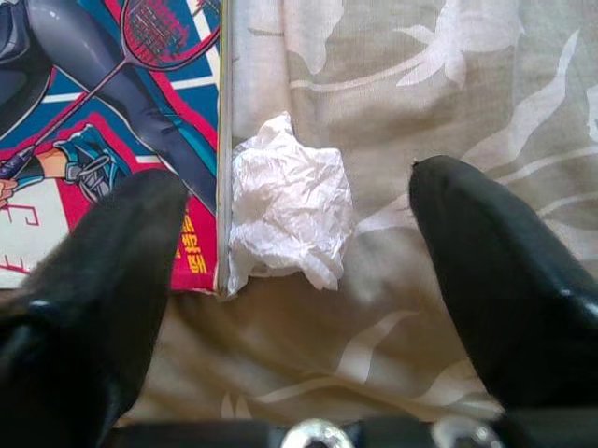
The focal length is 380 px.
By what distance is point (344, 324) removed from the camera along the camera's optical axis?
0.380 feet

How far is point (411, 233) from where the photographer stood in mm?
113

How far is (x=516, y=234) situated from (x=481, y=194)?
0.45 inches

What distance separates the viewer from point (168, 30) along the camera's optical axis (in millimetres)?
123

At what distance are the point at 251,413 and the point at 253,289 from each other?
5.0 cm

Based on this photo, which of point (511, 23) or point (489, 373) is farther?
point (511, 23)

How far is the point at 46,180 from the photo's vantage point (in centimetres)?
12.4

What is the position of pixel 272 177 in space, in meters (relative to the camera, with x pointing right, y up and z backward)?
(-0.007, 0.012, -0.108)

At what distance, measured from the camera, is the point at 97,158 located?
122mm

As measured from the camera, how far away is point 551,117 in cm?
10.7

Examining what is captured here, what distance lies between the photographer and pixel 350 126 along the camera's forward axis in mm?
118

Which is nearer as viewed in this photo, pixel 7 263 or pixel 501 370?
pixel 501 370

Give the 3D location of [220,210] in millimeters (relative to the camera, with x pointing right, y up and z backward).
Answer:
(-23, 3, -114)

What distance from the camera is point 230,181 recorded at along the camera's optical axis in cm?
11.4

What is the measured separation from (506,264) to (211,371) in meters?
0.100

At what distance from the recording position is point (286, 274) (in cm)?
10.7

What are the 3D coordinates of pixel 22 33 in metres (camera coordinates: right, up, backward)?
(-0.094, 0.065, -0.129)

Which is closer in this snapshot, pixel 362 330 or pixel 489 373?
pixel 489 373

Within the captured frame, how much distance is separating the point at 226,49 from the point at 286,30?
0.068ft

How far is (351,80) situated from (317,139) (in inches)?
0.86

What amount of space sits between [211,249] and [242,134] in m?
0.038
